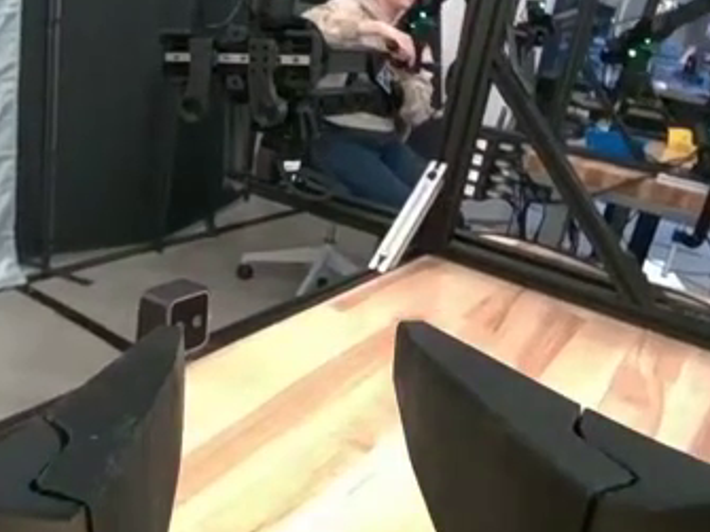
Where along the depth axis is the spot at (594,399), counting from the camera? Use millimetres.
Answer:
564 millimetres.
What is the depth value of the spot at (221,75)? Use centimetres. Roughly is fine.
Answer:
78 centimetres.
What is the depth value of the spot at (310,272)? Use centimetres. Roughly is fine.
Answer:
322 centimetres.
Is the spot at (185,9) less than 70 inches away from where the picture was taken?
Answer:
No.
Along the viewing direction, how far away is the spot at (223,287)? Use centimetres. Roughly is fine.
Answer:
290 centimetres.
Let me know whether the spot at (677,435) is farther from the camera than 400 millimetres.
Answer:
Yes.
